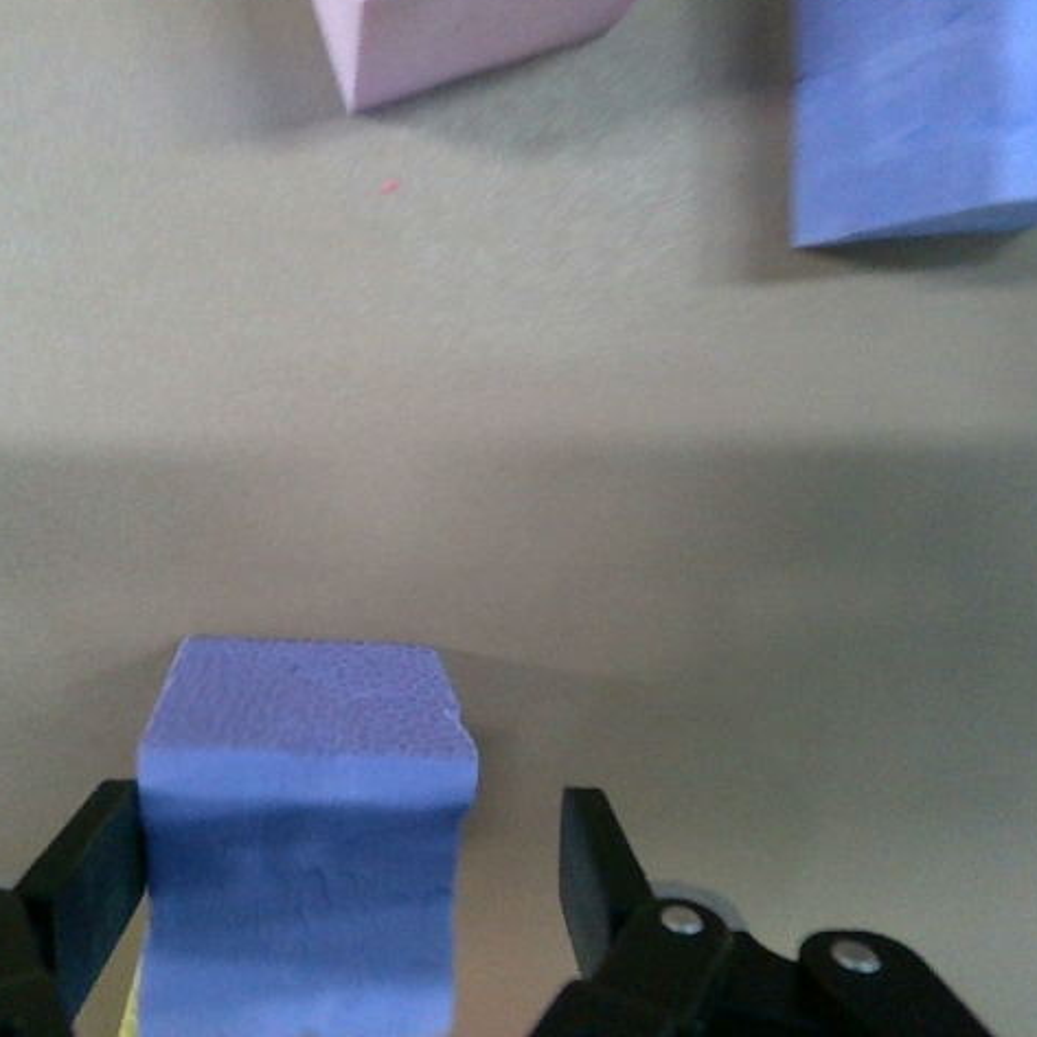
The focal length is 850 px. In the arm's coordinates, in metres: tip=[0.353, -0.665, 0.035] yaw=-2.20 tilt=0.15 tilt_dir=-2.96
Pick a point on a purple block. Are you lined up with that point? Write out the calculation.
Purple block: pixel (308, 768)
Going straight down, the gripper lands at: (352, 841)
Error right in the picture ≈ -0.008 m
Error up in the picture ≈ 0.025 m
Picture right, in the arm's axes = (cos(yaw), sin(yaw)) = (cos(-2.20), sin(-2.20)) = (-0.589, -0.808)
Picture up, in the arm's axes = (-sin(yaw), cos(yaw)) = (0.808, -0.589)
Move = error right × picture right + error up × picture up = -0.008 × (-0.589, -0.808) + 0.025 × (0.808, -0.589) = (0.025, -0.008) m
Goal = tip + move = (0.353, -0.665) + (0.025, -0.008) = (0.378, -0.673) m
Length of the move = √(0.025² + (-0.008)²) = 0.026 m
Lined up (within 0.02 m)? 0.026 ≥ 0.02, so no
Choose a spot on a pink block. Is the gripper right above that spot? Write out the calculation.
Pink block: pixel (402, 40)
Going straight down, the gripper lands at: (352, 841)
Error right in the picture ≈ 0.013 m
Error up in the picture ≈ 0.145 m
Picture right, in the arm's axes = (cos(yaw), sin(yaw)) = (cos(-2.20), sin(-2.20)) = (-0.589, -0.808)
Picture up, in the arm's axes = (-sin(yaw), cos(yaw)) = (0.808, -0.589)
Move = error right × picture right + error up × picture up = 0.013 × (-0.589, -0.808) + 0.145 × (0.808, -0.589) = (0.110, -0.096) m
Goal = tip + move = (0.353, -0.665) + (0.110, -0.096) = (0.463, -0.761) m
Length of the move = √(0.110² + (-0.096)²) = 0.146 m
Lined up (within 0.02 m)? 0.146 ≥ 0.02, so no
